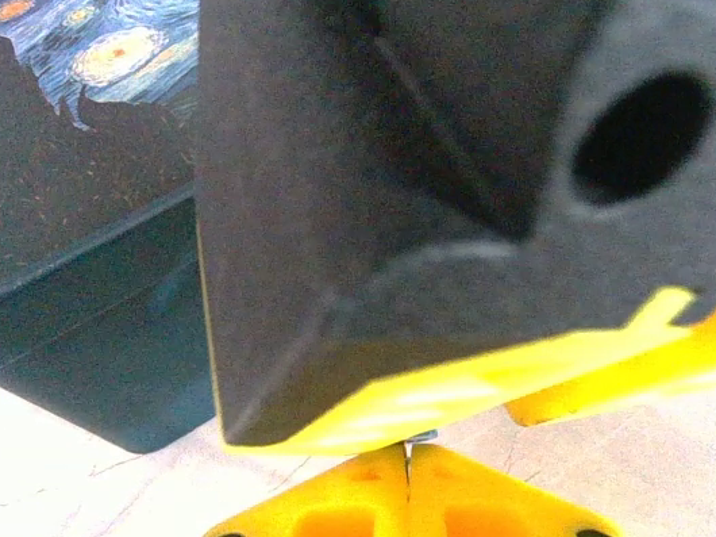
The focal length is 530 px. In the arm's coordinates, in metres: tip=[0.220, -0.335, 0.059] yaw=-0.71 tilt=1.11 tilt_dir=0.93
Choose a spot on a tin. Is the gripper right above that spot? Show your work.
Tin: pixel (89, 152)
Where the gripper would land: (435, 530)
Offset right in the picture ~ -0.060 m
Offset up in the picture ~ 0.058 m
Picture right, in the arm's axes = (cos(yaw), sin(yaw)) = (cos(-0.71), sin(-0.71)) = (0.758, -0.652)
Picture up, in the arm's axes = (-sin(yaw), cos(yaw)) = (0.652, 0.758)
Move = offset right * picture right + offset up * picture up = -0.060 * (0.758, -0.652) + 0.058 * (0.652, 0.758) = (-0.008, 0.083) m
New position = tip + move = (0.220, -0.335) + (-0.008, 0.083) = (0.212, -0.252) m
Length of the move = sqrt((-0.008)**2 + 0.083**2) = 0.083 m
Lined up (within 0.02 m)? 0.083 >= 0.02, so no
